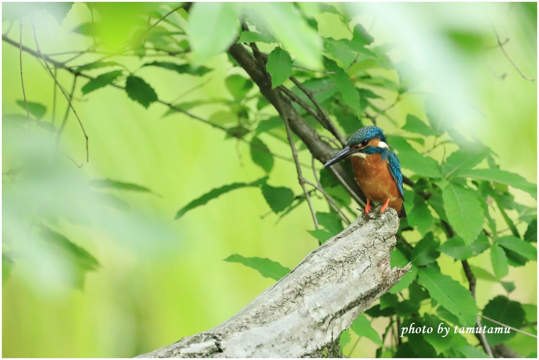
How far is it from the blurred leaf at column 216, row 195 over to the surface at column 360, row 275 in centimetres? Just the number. 36.8
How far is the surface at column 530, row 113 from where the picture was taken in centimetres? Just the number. 129.2
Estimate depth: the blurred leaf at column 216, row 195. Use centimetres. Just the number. 114.8
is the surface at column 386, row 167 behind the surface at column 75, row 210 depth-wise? Yes
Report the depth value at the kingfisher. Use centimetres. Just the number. 107.8
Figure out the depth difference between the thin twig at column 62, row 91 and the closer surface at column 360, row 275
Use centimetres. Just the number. 16.4
